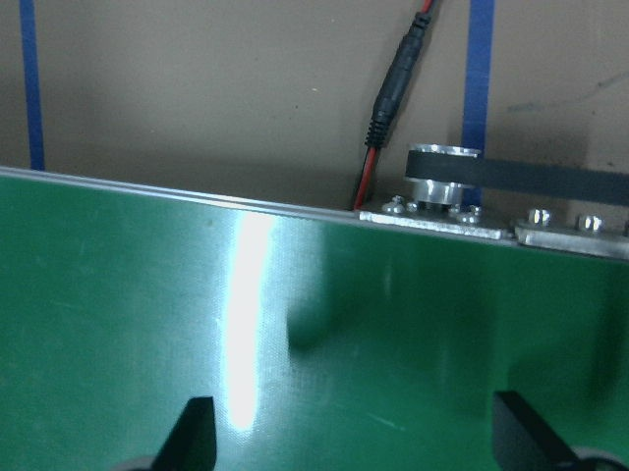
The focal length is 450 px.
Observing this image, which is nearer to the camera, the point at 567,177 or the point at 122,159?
the point at 567,177

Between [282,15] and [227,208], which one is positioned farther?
[282,15]

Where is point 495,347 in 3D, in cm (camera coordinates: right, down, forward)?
(5.8, 3.8, 15.0)

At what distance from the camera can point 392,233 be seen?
152mm

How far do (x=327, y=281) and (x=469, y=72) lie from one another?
117mm

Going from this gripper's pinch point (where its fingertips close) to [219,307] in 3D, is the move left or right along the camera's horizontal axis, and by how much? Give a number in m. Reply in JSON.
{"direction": "left", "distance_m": 0.050}

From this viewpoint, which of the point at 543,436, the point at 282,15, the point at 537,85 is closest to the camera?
the point at 543,436

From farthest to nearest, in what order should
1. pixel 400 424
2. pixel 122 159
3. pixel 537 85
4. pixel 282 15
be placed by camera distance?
pixel 122 159 → pixel 282 15 → pixel 537 85 → pixel 400 424

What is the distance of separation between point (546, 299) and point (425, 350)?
0.04 m

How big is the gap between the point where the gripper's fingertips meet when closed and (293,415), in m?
0.03

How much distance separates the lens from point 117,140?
254 millimetres

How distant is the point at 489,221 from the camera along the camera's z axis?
0.15 metres

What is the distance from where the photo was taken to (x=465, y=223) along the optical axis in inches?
5.97

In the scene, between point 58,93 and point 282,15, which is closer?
point 282,15

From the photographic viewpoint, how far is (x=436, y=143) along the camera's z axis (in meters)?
0.21

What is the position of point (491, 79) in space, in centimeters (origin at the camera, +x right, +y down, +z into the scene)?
(7.6, -6.8, 20.1)

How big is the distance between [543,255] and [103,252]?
0.16 meters

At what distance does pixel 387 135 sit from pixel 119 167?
151 millimetres

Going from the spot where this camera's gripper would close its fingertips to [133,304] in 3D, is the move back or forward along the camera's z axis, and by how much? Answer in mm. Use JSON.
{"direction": "forward", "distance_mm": 26}

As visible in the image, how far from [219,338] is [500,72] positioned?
0.541ft

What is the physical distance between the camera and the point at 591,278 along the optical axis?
5.46 inches

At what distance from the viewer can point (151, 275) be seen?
181 millimetres

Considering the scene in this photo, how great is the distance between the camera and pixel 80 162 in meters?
0.26

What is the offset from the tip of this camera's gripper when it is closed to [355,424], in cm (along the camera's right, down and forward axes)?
(0.2, 1.1, 0.8)

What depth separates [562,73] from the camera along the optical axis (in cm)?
19.4

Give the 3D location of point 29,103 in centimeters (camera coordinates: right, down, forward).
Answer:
(-17.1, -7.6, 26.5)

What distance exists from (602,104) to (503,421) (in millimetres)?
140
